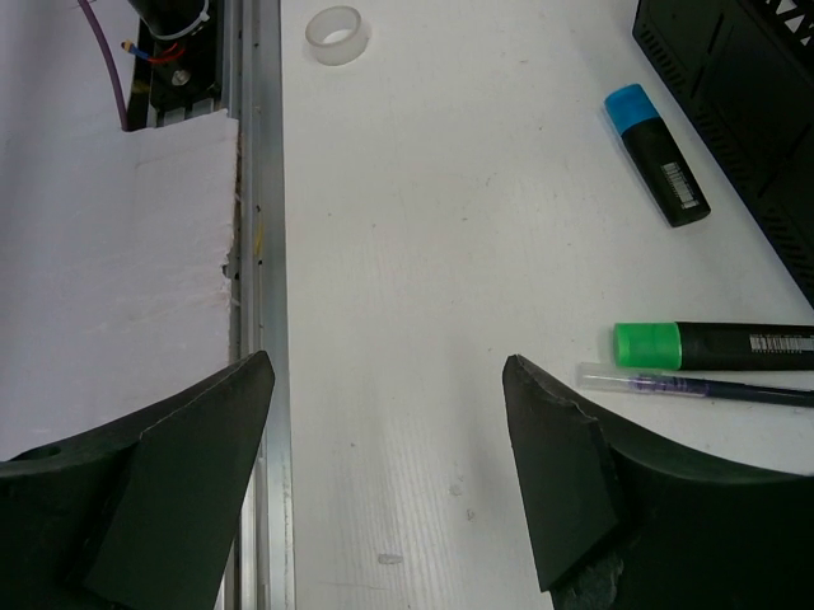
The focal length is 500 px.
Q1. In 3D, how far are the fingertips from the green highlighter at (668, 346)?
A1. About 7.5 in.

